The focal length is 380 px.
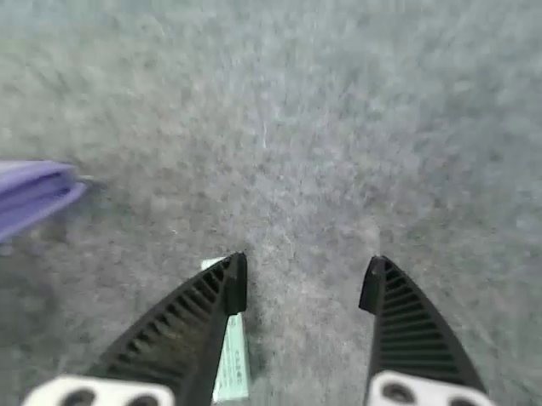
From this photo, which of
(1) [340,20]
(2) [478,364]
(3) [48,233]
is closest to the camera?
(2) [478,364]

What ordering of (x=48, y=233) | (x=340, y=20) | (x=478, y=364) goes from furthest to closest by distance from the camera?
1. (x=340, y=20)
2. (x=48, y=233)
3. (x=478, y=364)

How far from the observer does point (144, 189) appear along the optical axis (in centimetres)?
20.4

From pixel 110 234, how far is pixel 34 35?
13.6 cm

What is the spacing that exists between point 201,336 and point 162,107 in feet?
0.518

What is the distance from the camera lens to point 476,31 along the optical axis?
219mm

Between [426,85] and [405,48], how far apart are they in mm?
26

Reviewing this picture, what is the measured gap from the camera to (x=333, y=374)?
17.6 cm

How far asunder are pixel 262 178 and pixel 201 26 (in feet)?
0.332

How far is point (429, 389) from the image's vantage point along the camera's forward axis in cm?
7.5

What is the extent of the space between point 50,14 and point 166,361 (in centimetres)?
24.2

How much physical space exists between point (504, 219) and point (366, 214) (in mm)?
69

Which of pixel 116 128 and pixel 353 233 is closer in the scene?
pixel 353 233

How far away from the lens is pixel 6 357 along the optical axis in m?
0.186

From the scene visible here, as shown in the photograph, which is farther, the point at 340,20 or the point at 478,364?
the point at 340,20

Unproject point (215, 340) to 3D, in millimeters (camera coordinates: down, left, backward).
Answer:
(35, 14, -99)

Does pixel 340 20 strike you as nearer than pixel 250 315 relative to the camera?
No

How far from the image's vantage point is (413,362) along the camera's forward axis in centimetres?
8.5

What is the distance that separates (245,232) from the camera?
0.195 metres

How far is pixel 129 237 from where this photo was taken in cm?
19.7

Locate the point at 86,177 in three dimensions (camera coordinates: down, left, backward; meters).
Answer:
(-0.014, 0.098, -0.207)

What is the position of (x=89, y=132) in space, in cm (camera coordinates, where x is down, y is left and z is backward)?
(-3.9, 10.0, -21.4)

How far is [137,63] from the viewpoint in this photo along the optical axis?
0.735 ft
